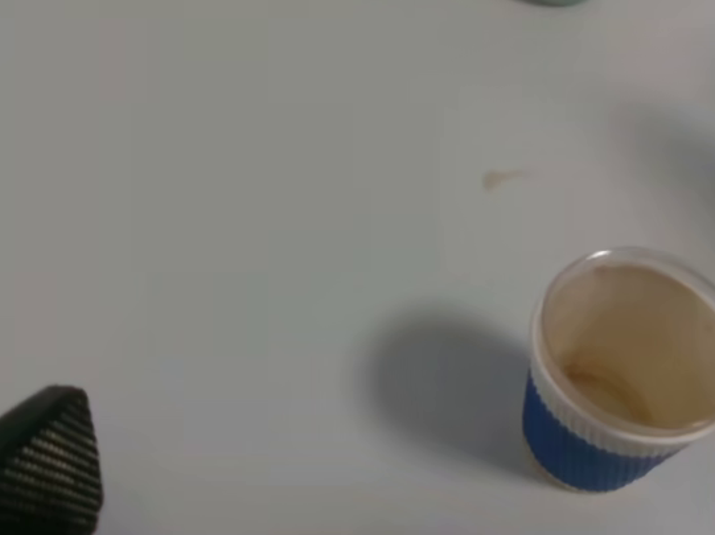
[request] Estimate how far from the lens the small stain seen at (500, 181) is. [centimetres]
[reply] 42.2 centimetres
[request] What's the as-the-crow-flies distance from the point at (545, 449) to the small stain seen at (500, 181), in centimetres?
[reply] 15.2 centimetres
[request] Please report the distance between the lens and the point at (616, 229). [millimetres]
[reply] 404 millimetres
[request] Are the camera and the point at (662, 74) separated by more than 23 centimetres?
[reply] yes
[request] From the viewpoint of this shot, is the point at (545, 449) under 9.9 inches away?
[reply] no
